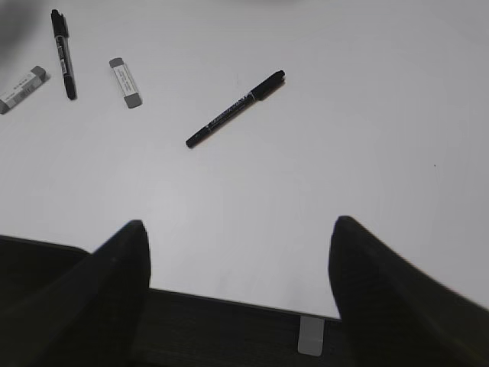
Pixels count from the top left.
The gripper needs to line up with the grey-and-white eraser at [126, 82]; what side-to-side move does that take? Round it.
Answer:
12 cm to the left
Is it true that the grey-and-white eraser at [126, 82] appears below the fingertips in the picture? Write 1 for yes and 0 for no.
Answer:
0
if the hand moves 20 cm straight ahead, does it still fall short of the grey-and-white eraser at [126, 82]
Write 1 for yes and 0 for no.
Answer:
1
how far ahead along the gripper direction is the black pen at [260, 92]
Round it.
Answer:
Around 30 cm
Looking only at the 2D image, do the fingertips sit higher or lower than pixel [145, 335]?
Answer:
Higher
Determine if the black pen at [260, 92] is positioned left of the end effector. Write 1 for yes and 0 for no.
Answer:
0
